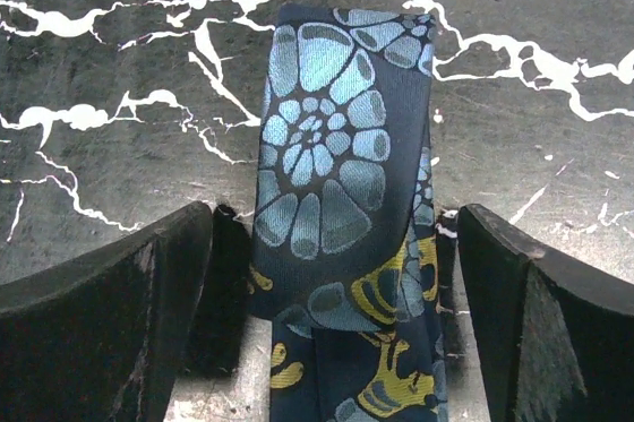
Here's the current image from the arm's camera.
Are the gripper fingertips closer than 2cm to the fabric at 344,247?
no
